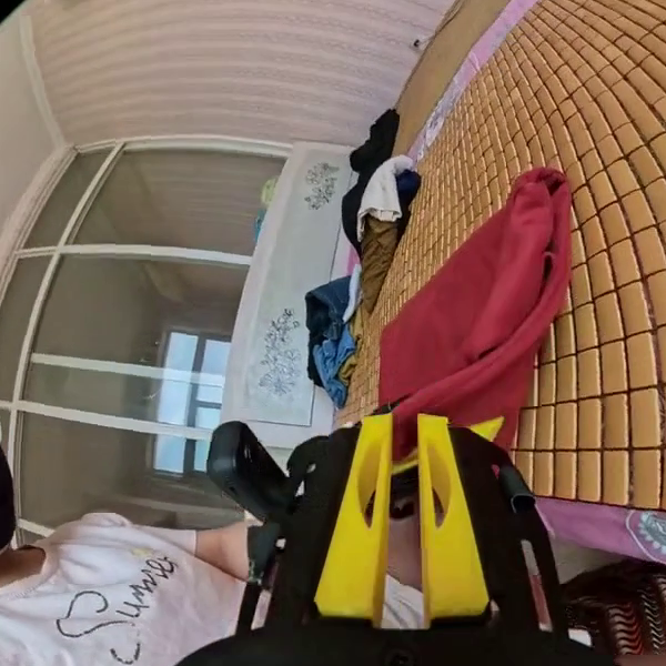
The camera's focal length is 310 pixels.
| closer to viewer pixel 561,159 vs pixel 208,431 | Pixel 561,159 |
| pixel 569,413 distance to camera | 0.19 meters |
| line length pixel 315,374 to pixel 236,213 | 1.32 meters |
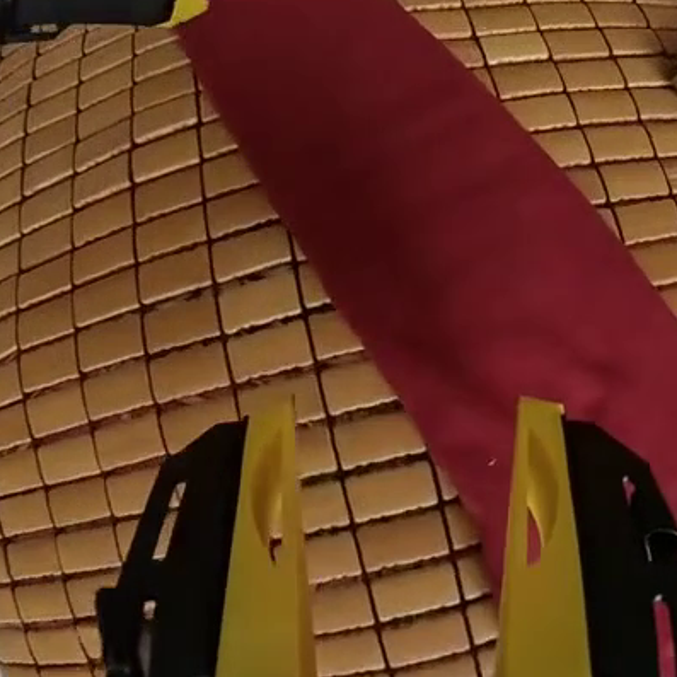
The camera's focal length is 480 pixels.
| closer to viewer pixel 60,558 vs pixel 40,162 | Pixel 60,558 |
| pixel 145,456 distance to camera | 0.22 meters |
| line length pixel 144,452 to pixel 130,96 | 0.20 meters |
